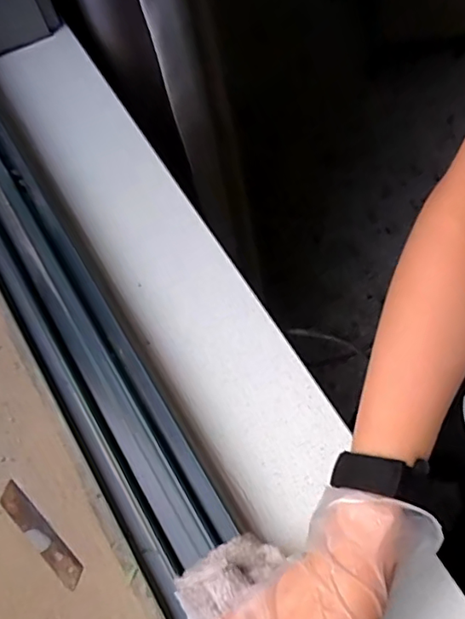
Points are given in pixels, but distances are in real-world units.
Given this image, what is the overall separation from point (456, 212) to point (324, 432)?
0.208 m

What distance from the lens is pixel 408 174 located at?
67.67 inches

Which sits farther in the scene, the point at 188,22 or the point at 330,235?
the point at 330,235

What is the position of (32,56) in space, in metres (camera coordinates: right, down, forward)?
(-0.203, -0.265, 0.708)

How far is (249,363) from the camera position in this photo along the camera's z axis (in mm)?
482

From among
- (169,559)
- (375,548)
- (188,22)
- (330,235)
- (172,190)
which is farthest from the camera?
(330,235)

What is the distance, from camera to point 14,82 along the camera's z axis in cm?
69.2

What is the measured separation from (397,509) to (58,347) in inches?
13.57

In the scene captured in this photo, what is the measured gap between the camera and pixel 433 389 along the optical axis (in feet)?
1.044

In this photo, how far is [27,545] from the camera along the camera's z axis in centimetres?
45.3

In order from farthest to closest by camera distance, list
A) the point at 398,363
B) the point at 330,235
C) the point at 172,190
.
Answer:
1. the point at 330,235
2. the point at 172,190
3. the point at 398,363

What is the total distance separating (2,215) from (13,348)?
13.6 cm

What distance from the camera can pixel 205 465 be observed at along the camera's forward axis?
441mm

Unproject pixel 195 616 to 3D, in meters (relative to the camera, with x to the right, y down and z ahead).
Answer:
(-0.023, 0.207, 0.350)

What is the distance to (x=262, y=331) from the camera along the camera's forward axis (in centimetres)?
49.5

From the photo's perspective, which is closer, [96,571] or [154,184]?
[96,571]

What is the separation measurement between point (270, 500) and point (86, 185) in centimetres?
37.2

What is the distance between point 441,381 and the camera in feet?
1.049

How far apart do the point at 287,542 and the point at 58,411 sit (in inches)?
9.37

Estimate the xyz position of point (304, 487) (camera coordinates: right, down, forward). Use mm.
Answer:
(60, 145, 418)

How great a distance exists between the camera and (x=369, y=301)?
149.9 cm

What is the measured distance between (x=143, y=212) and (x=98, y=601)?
36.7 cm

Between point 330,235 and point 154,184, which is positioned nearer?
point 154,184
